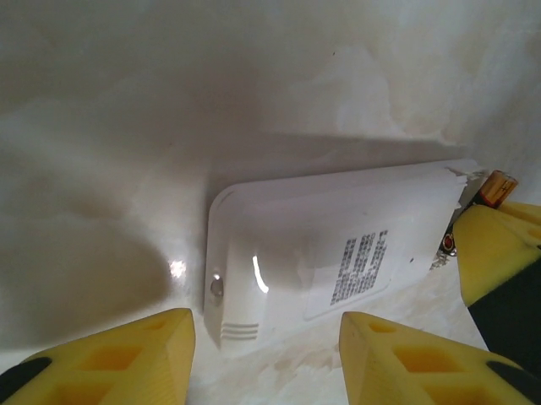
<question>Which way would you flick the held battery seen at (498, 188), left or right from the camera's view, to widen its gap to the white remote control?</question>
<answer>right</answer>
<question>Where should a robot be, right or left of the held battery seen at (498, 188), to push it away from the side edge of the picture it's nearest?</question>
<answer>right</answer>
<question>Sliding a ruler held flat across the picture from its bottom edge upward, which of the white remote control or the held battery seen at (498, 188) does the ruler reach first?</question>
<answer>the white remote control</answer>
